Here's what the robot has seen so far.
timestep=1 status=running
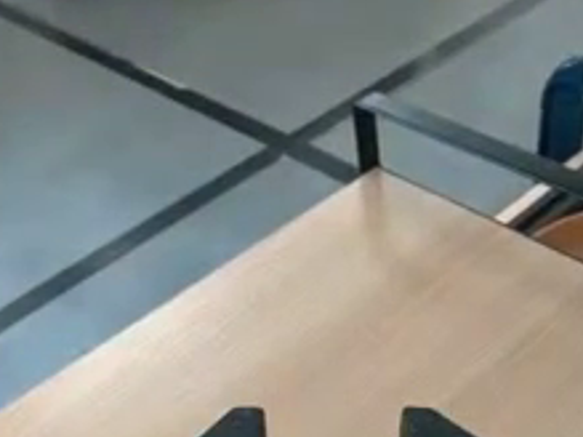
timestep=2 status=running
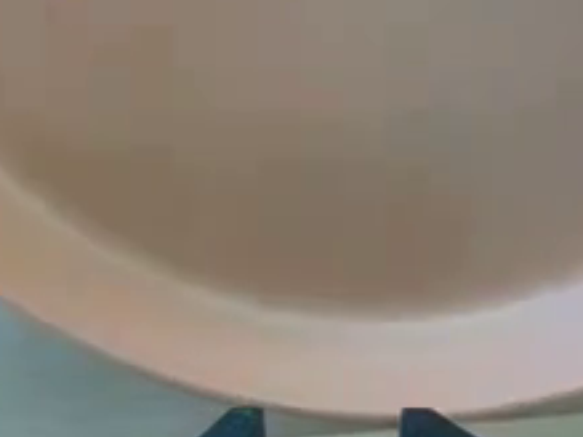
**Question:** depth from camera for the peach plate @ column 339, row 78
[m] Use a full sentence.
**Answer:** The z-distance from the camera to the peach plate @ column 339, row 78 is 0.14m.

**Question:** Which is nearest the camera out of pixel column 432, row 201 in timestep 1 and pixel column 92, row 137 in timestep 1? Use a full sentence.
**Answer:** From the camera's viewpoint, the closer of pixel column 432, row 201 in timestep 1 and pixel column 92, row 137 in timestep 1 is pixel column 432, row 201 in timestep 1.

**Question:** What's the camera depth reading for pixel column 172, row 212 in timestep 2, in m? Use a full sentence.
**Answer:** The distance between the lens and pixel column 172, row 212 in timestep 2 is 0.14m.

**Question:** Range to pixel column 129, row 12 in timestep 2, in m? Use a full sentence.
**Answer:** The z-distance from the camera to pixel column 129, row 12 in timestep 2 is 0.14m.

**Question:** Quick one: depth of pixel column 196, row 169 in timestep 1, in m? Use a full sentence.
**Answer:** Along the camera's viewing axis, pixel column 196, row 169 in timestep 1 is 2.30m out.

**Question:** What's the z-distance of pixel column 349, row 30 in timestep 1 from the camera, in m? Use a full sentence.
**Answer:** Looking through the camera, pixel column 349, row 30 in timestep 1 is about 2.88m away.

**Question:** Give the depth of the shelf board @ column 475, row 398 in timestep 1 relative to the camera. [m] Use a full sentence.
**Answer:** The distance between the lens and the shelf board @ column 475, row 398 in timestep 1 is 0.25m.

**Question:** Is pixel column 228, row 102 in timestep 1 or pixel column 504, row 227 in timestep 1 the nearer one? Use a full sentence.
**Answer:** Checking pixel column 228, row 102 in timestep 1 against pixel column 504, row 227 in timestep 1, the one with less depth is pixel column 504, row 227 in timestep 1.

